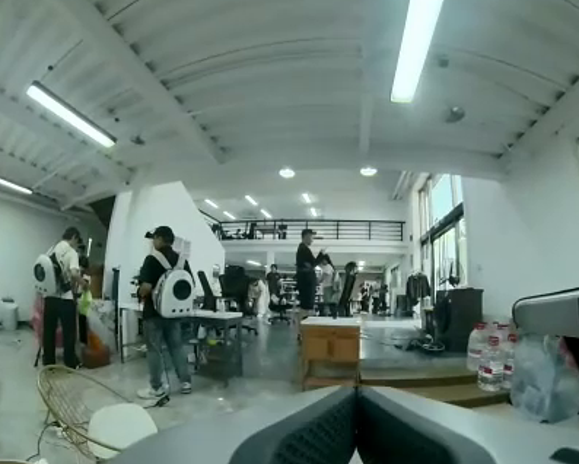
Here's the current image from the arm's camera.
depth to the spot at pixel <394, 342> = 2.88 meters
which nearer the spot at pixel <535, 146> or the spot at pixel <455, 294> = The spot at pixel <535, 146>
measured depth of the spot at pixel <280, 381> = 2.29 meters
